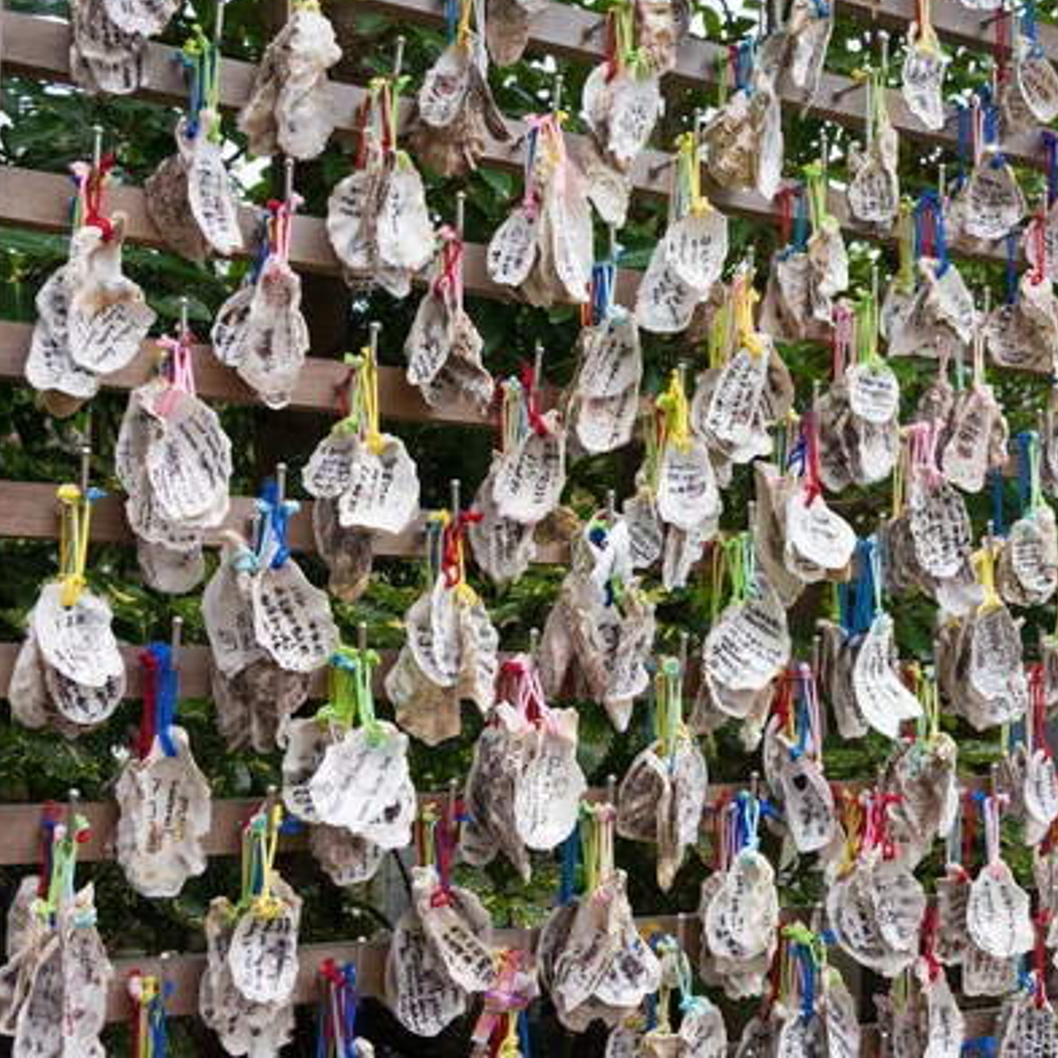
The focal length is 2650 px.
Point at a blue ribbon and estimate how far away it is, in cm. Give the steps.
Position in the image: (165, 695)
Opposite edges: (162, 644), (170, 757)
Size in pixels = √((170 − 162)² + (757 − 644)²) = 113 px
True size ≈ 9.5 cm
Depth = focal length × true size ÷ size in pixels = 2650 × 9.5 ÷ 113 = 222.8 cm
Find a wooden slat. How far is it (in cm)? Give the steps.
Position in the image: (348, 98)
Opposite edges: (4, 55), (994, 249)
Size in pixels = √((994 − 4)² + (249 − 55)²) = 1009 px
True size ≈ 84.6 cm
Depth = focal length × true size ÷ size in pixels = 2650 × 84.6 ÷ 1009 = 222.2 cm
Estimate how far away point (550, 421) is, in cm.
238.6
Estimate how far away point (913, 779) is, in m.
2.557
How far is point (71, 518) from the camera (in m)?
2.188
